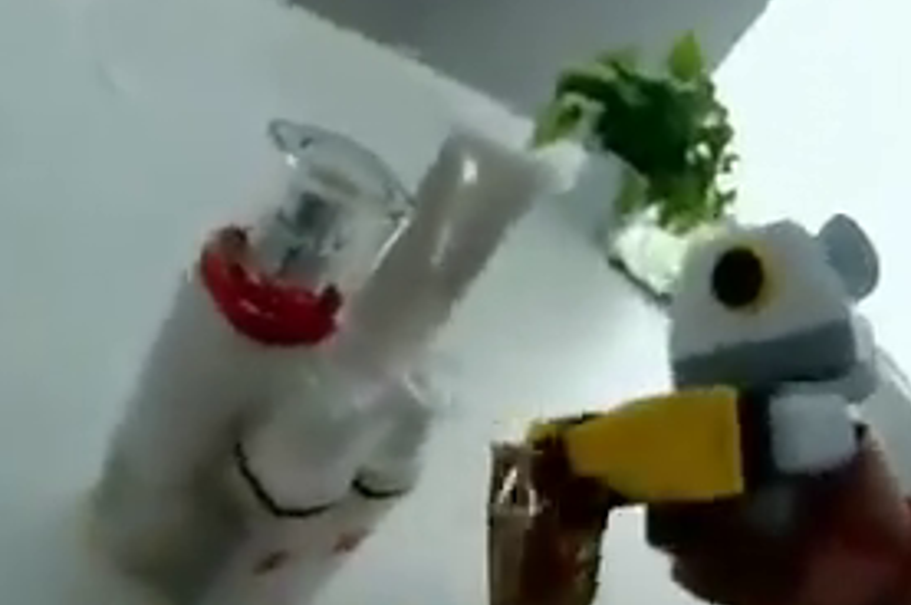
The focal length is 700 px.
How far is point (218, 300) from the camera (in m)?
0.18
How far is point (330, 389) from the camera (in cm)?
18.5
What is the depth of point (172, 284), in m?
0.37
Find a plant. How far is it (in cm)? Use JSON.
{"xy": [659, 123], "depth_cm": 115.1}
